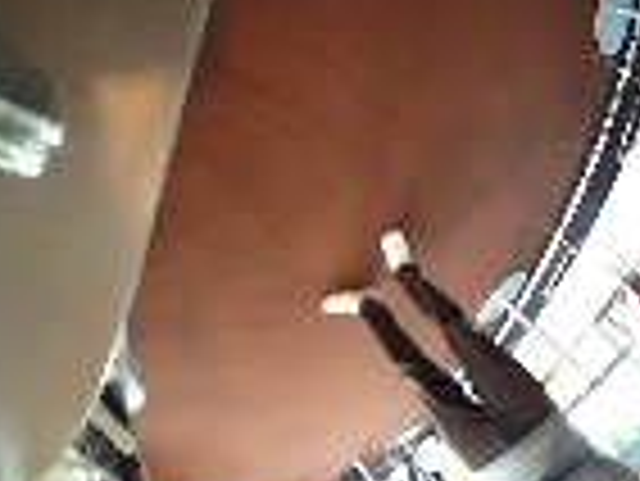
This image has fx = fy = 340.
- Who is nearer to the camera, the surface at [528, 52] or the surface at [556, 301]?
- The surface at [528, 52]
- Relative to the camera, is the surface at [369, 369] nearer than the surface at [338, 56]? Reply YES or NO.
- NO
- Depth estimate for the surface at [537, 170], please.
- 178 centimetres
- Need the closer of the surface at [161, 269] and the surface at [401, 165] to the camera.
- The surface at [161, 269]
